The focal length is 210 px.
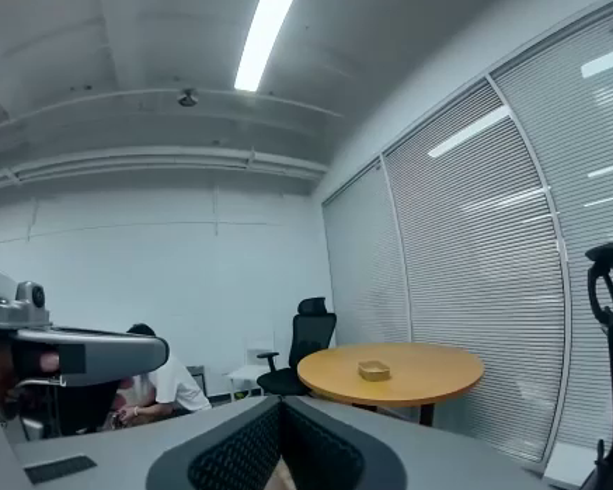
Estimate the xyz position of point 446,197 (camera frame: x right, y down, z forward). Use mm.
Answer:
(886, -331, 1254)

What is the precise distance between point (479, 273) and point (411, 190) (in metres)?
0.739

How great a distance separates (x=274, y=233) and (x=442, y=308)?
1.811 meters

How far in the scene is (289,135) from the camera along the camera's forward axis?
2616 millimetres

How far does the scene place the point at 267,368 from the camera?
1.768 metres

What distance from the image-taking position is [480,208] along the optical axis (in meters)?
1.056

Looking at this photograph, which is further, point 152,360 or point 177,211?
point 177,211

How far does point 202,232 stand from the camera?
6.946ft

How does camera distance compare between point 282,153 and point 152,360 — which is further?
point 282,153

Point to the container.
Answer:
(372,369)

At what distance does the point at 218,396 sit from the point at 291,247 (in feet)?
5.986

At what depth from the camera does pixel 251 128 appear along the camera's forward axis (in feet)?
7.954

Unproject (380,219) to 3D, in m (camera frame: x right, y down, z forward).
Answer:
(0.622, -0.222, 1.774)

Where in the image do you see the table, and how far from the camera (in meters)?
[435, 367], 0.769 meters

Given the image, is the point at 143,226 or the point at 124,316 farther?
the point at 143,226

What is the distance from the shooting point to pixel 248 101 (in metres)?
2.129

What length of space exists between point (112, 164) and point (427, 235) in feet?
9.239

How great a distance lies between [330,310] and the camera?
2.325 m

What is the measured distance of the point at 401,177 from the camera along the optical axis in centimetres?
158.6
